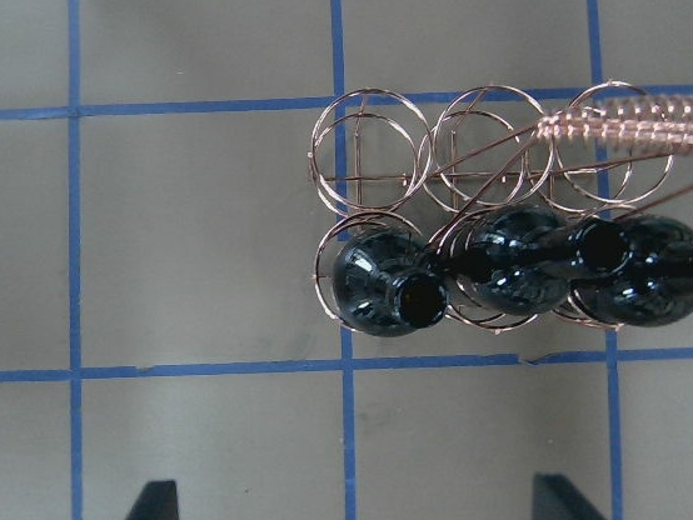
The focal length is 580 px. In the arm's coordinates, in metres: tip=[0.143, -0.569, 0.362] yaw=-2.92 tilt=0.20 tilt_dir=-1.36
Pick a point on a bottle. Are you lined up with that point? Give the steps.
Bottle: at (659, 288)
Spot straight below the gripper: (324, 377)
Gap right in the image ~ 0.197 m
Gap up in the image ~ 0.062 m
Image right, in the arm's axes = (cos(yaw), sin(yaw)) = (cos(-2.92), sin(-2.92)) = (-0.976, -0.220)
Image up, in the arm's axes = (-sin(yaw), cos(yaw)) = (0.220, -0.976)
Move = gap right * image right + gap up * image up = 0.197 * (-0.976, -0.220) + 0.062 * (0.220, -0.976) = (-0.179, -0.104) m
Target = tip + move = (0.143, -0.569) + (-0.179, -0.104) = (-0.036, -0.673) m
Length of the move = sqrt((-0.179)**2 + (-0.104)**2) = 0.207 m
Lined up (within 0.02 m)? 0.207 >= 0.02, so no
